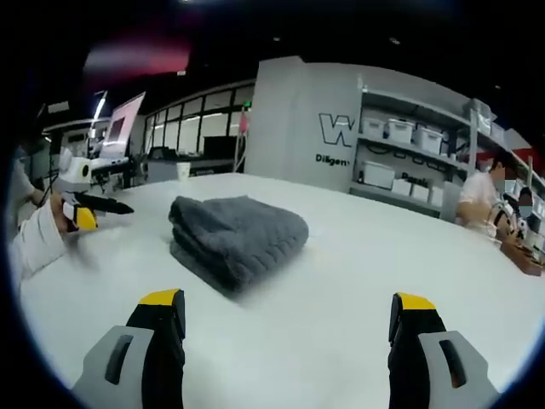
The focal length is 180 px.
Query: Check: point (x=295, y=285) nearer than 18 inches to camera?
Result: Yes
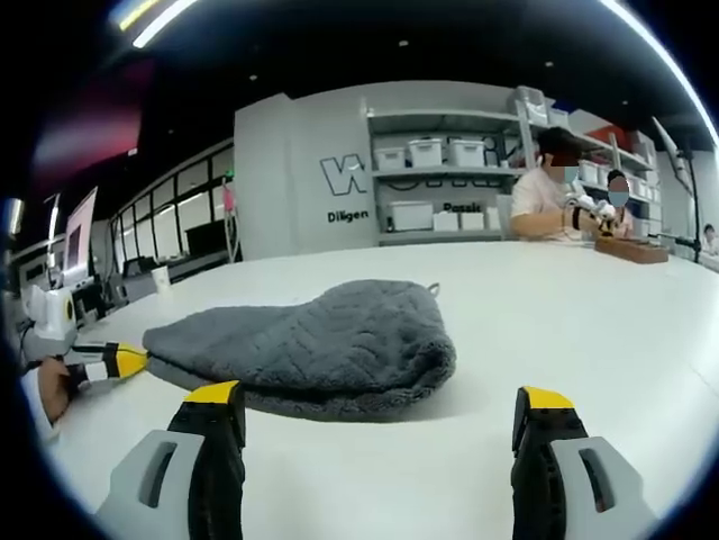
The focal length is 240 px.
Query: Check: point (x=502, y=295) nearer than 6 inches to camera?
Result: No
